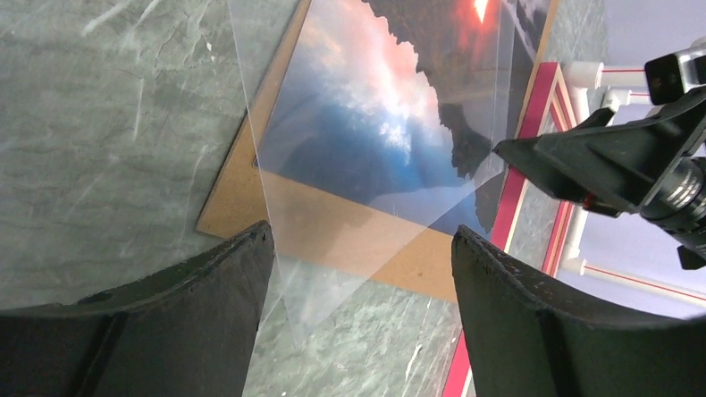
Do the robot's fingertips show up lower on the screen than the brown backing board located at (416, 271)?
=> no
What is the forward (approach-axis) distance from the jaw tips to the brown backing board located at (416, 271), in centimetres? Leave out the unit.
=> 5.7
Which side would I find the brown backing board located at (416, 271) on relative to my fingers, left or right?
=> right
